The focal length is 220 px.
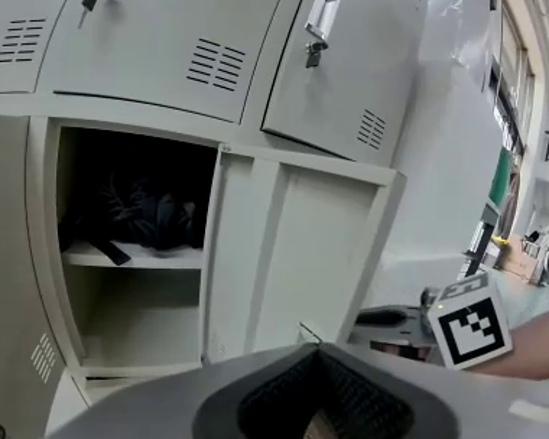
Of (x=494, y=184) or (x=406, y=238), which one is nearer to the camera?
(x=406, y=238)

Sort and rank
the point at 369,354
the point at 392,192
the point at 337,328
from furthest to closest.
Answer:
1. the point at 337,328
2. the point at 392,192
3. the point at 369,354

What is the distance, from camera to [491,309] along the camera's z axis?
0.12m

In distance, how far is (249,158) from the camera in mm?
269

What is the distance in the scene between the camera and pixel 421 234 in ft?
1.52

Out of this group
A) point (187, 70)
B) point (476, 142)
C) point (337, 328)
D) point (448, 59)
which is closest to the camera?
point (337, 328)

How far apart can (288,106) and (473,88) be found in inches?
20.36

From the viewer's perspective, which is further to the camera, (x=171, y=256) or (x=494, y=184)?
(x=494, y=184)

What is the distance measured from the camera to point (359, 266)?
0.439 feet

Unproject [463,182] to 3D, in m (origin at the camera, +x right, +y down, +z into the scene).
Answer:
(0.530, -0.120, 0.479)

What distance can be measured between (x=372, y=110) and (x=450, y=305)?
368 millimetres

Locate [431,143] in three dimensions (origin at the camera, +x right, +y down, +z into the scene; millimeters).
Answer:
(338, -179, 395)

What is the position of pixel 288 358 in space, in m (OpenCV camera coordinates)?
(0.004, 0.061, 0.084)

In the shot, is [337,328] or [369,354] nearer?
[369,354]

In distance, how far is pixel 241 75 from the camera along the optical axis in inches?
11.28

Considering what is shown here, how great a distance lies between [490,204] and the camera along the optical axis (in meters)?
0.81

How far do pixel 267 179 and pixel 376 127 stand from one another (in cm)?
30.0

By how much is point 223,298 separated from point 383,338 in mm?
237

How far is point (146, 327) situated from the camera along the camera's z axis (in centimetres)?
46.8

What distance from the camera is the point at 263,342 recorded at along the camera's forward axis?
24.0 cm

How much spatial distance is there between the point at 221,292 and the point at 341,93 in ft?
1.25

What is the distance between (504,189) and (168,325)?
239.1cm

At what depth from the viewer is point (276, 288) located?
0.22 m
